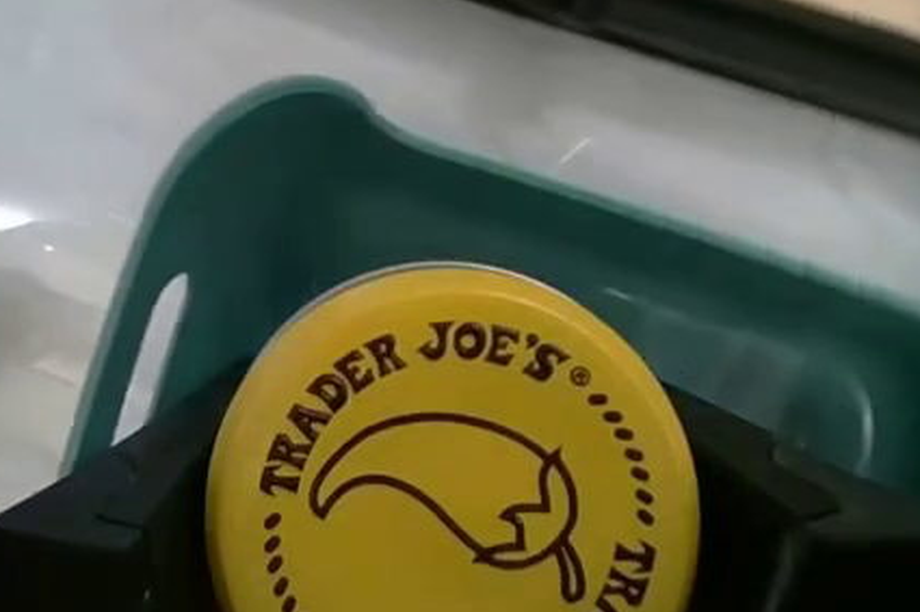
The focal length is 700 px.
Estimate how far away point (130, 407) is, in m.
0.224
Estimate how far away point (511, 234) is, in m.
0.201
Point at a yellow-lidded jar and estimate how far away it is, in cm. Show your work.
Pixel: (449, 468)
Edges: (213, 456), (691, 456)
Size in the image = 691 - 213 = 478 px
Actual size ≈ 4.6 cm
Distance from the camera = focal length * actual size / size in the image = 700 * 4.6 / 478 = 6.7 cm
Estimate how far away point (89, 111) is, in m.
0.223
